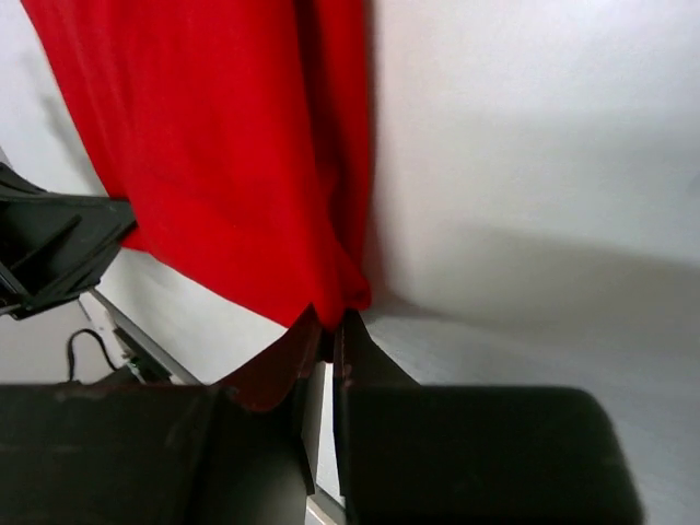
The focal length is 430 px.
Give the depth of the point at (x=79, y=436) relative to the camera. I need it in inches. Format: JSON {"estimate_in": 1.2}
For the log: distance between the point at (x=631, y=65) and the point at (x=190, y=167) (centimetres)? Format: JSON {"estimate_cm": 14.4}
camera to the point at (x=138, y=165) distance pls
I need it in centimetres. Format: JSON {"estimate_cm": 20.1}
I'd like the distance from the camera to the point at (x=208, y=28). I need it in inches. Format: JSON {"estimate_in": 4.6}
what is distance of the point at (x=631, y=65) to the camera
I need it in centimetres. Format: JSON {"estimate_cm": 6.6}
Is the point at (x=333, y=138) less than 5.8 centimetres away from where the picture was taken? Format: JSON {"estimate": false}
